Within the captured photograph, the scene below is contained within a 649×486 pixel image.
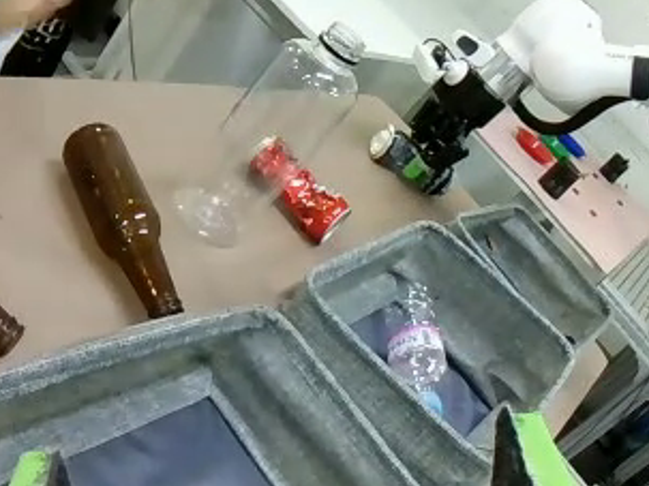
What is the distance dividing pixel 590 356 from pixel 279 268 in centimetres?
61.2

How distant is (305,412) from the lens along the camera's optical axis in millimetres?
557

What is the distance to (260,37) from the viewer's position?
248.3 centimetres

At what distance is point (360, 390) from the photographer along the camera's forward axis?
0.591m

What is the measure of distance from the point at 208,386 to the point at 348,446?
0.375 ft

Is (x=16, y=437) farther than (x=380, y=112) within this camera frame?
No

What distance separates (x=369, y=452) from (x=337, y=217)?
357mm

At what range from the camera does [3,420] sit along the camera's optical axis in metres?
0.409

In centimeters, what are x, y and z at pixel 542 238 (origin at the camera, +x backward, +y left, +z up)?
(-114.6, -33.1, 0.7)

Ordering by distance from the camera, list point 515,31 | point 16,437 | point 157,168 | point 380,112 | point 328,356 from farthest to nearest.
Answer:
1. point 380,112
2. point 515,31
3. point 157,168
4. point 328,356
5. point 16,437

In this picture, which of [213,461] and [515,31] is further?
[515,31]

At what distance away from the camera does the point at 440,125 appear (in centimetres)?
108.5

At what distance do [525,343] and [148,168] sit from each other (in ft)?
1.434

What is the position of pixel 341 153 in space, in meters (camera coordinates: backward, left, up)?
(-1.046, -0.024, 0.121)

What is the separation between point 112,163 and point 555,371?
0.502 meters

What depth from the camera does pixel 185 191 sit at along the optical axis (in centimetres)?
73.6

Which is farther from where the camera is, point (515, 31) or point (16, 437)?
point (515, 31)

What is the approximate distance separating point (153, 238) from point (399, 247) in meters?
0.287

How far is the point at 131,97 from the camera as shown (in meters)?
0.812

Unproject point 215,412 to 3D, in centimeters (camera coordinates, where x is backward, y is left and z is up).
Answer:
(-56.2, 8.0, -12.6)

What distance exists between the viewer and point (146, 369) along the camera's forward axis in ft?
1.676

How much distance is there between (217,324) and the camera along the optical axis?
532 mm

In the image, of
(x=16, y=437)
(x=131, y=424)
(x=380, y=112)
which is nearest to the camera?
(x=16, y=437)
